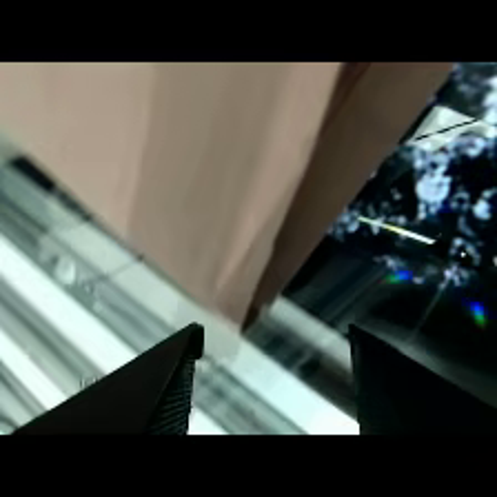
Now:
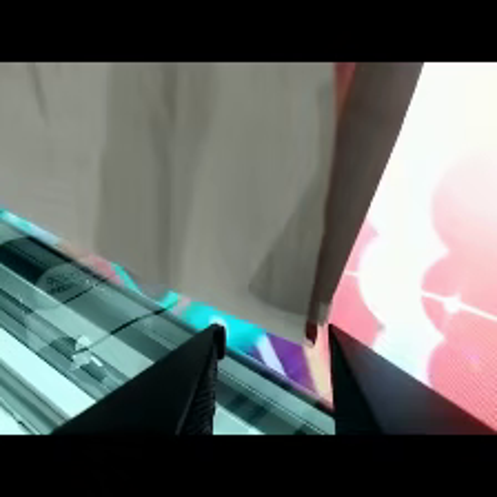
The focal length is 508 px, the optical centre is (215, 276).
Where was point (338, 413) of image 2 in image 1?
on the gripper
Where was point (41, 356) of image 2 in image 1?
[70, 293]
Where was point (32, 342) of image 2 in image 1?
[60, 276]
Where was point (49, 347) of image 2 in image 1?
[81, 283]
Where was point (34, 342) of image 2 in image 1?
[62, 277]
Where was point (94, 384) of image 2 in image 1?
[131, 331]
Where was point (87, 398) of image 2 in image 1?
[123, 346]
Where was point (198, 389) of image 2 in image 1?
on the gripper
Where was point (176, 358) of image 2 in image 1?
on the gripper
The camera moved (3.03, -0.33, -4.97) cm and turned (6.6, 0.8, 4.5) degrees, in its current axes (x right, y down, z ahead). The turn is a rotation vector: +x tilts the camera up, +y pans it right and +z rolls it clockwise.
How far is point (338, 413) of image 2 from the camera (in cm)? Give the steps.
Same point in image 1: it moves with the camera, so can't triangulate
Estimated depth ≈ 14.9 cm
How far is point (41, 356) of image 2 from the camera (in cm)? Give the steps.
Same point in image 1: (70, 293)
Lens distortion: small
With the camera's turn undone = (70, 293) rotated by (-6.6, -0.8, -4.5) degrees = (65, 364)
Disparity in x = 65 − 41 = 24 px
Pixels from centre = 65 − 215 = -150 px
Depth = (focal length × move right − pixels from centre × move ahead) / disparity = (508 × 3.03 − (-150) × (-4.97)) / 24 = (1539.24 − 745.5) / 24 = 793.74 / 24 = 33.1 cm
